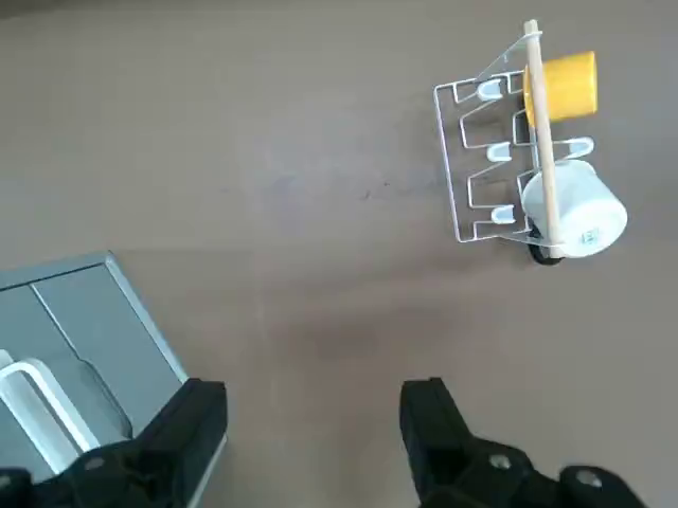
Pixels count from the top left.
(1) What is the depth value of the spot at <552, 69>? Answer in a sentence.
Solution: Measured from the camera, the spot at <552, 69> is 44.2 centimeters away.
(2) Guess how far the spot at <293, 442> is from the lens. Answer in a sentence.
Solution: In this image, the depth of the spot at <293, 442> is roughly 65.6 centimeters.
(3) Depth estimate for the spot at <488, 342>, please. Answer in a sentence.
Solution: The spot at <488, 342> appears at a camera distance of 63.6 centimeters.
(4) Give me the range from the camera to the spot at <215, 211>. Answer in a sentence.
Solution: From the lens, the spot at <215, 211> is about 60.6 centimeters away.
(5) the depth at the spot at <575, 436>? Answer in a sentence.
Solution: Along the camera's viewing axis, the spot at <575, 436> is 65.9 centimeters out.
